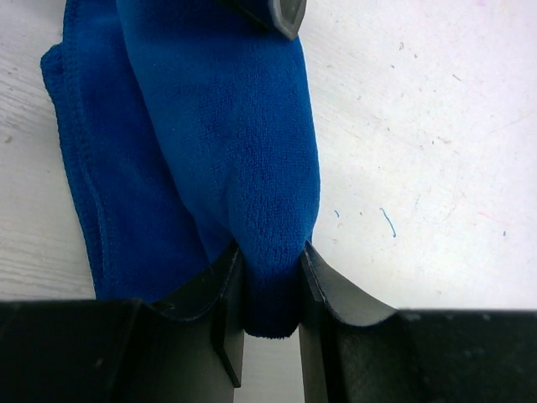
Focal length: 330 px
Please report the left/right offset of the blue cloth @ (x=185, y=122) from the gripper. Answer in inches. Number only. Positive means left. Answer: +1.4
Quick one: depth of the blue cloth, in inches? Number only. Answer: 5.3
